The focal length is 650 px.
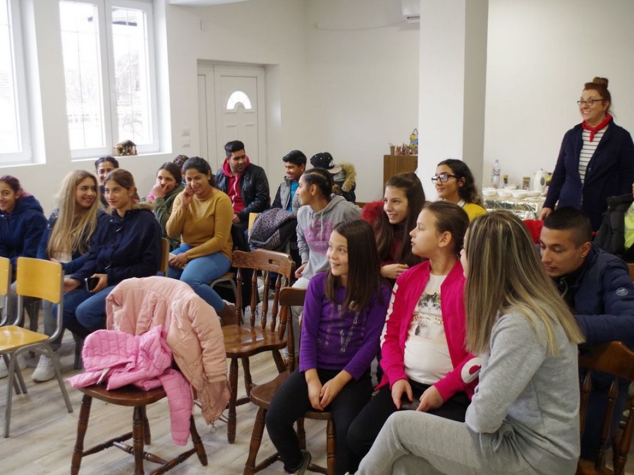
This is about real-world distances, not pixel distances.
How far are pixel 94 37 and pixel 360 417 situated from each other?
15.4 feet

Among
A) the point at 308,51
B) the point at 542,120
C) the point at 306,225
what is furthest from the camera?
the point at 308,51

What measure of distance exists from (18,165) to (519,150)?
4603 mm

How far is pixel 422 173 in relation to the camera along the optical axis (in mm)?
4468

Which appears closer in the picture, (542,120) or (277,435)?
(277,435)

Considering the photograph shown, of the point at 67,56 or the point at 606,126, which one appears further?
the point at 67,56

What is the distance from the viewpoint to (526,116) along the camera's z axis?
647 cm

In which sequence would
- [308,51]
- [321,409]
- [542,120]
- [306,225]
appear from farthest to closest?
[308,51]
[542,120]
[306,225]
[321,409]

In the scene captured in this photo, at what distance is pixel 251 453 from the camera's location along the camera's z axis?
2.40m

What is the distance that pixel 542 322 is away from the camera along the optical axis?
1.66m

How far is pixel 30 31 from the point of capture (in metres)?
5.02

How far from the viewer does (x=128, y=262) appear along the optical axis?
3.60m

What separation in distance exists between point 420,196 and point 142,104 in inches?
160

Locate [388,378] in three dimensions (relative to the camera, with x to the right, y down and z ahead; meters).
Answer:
(0.24, 0.48, 2.22)

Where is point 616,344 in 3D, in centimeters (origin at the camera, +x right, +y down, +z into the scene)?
(84, 30, 181)

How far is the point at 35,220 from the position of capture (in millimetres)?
4059

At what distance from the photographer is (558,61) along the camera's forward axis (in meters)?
6.23

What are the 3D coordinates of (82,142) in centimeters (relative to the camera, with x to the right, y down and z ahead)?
(-203, -82, 565)

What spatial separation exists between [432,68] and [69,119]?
123 inches

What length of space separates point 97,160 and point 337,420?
12.3ft

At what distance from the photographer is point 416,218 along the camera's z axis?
9.31 ft

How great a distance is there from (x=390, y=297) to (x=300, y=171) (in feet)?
7.81

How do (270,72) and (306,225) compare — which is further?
(270,72)
